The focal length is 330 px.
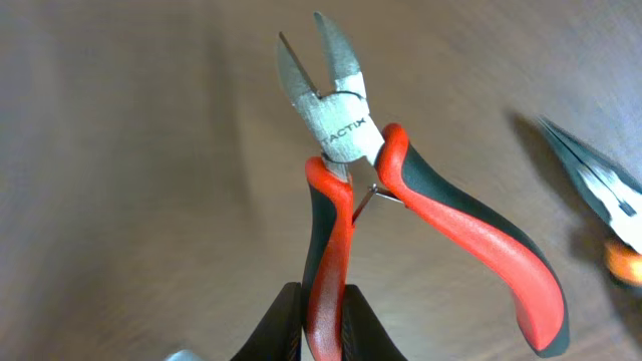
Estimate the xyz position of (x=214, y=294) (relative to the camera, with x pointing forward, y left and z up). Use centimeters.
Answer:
(22.8, 7.3, -8.1)

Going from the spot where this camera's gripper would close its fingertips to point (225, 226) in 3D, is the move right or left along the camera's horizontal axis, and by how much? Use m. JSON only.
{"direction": "left", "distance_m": 0.059}

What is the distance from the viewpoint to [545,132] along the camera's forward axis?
0.139 m

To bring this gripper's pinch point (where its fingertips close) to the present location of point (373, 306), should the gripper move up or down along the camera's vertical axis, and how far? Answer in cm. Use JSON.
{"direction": "down", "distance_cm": 4.0}

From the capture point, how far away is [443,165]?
15.8cm

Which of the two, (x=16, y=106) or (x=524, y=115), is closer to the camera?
(x=524, y=115)

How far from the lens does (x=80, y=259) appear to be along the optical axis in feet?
0.855

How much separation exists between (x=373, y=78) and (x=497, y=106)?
0.057 metres

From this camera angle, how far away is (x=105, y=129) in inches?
8.45

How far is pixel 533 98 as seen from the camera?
5.51 inches

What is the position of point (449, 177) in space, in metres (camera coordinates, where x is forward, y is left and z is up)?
(0.159, -0.064, 0.001)

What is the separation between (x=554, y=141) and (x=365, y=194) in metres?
0.086

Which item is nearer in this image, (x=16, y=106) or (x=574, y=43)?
(x=574, y=43)

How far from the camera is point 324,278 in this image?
8.3 cm

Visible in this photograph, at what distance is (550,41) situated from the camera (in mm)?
133

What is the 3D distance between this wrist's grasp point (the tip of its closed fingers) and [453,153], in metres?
0.101

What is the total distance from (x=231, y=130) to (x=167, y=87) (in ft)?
0.156

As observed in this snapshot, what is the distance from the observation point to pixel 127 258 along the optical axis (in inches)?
9.60

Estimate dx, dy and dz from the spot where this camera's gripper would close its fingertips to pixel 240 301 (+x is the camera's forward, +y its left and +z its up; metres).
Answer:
(0.128, 0.053, -0.049)

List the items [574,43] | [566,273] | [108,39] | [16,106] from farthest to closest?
1. [16,106]
2. [108,39]
3. [566,273]
4. [574,43]

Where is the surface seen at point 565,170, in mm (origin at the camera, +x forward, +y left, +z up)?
(143, -110, 4)

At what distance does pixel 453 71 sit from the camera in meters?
0.146

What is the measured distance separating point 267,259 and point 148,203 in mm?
92

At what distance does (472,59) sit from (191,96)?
0.149m

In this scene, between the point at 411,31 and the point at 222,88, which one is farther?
the point at 222,88

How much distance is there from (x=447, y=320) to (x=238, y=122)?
0.530 ft

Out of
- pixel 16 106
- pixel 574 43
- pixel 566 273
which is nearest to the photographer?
pixel 574 43
